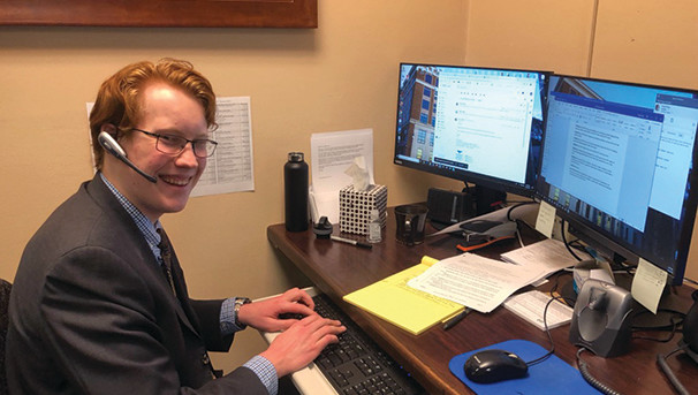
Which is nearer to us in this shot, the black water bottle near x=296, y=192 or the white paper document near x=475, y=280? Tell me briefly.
The white paper document is closer to the camera.
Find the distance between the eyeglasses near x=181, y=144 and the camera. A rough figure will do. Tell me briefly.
It's 1.5m away.
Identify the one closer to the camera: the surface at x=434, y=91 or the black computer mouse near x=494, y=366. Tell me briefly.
The black computer mouse near x=494, y=366.
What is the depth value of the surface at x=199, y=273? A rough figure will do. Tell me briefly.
About 2.1m from the camera.
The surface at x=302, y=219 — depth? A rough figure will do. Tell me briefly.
Maybe 2.1m.
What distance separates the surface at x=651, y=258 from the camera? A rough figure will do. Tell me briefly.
1.5m or so.
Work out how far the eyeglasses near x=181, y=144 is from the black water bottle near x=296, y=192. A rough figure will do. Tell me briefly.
Straight line: 0.6m.
